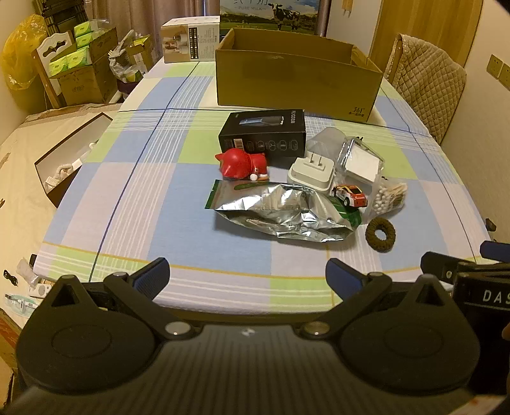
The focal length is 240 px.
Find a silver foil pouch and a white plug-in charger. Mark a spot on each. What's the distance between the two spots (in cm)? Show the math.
Silver foil pouch: at (286, 211), depth ≈ 26.5 cm
White plug-in charger: at (312, 172), depth ≈ 31.2 cm
Gap in the image plane ≈ 6.7 cm
Depth gap = 31.2 − 26.5 = 4.7 cm
Straight-line distance = √(gap in the image plane² + depth gap²) = √(6.7² + 4.7²) = 8.2 cm
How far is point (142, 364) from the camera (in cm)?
4.3
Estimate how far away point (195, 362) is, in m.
0.046
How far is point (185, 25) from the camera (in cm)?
53.0
